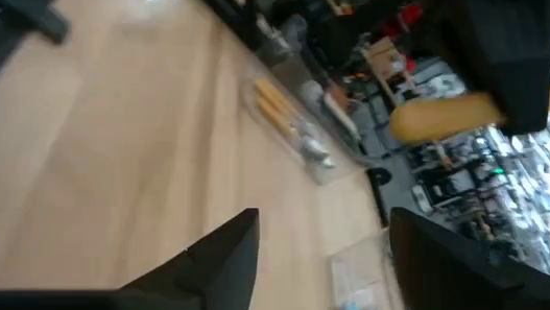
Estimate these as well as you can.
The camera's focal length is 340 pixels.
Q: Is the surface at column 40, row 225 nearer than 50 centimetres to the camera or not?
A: yes
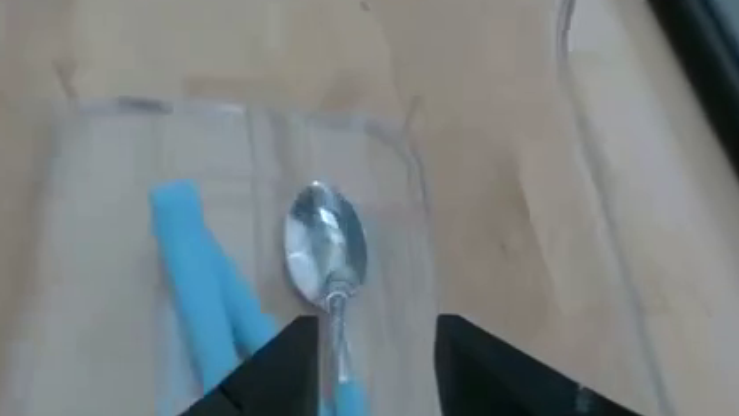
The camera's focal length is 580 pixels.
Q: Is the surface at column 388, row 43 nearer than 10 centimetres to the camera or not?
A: no
